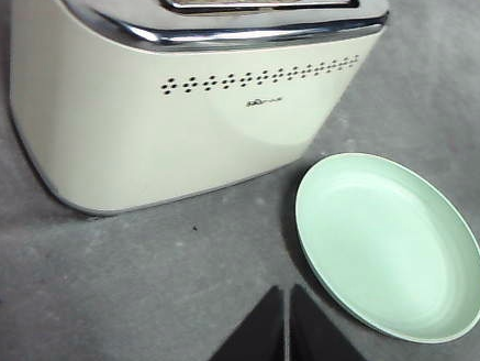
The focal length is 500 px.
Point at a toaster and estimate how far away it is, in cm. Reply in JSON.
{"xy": [151, 98], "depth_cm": 29.0}
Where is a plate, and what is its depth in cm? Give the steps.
Location: (392, 250)
Edge pixels: (311, 168), (470, 328)
Size in pixels = √((470 - 311)² + (328 - 168)²) = 226 px
Physical size ≈ 20.3 cm
Distance from the camera = focal length · physical size / size in pixels = 500 · 20.3 / 226 = 44.9 cm
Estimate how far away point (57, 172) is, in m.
0.344
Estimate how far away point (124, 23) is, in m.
0.254
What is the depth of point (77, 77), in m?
0.280
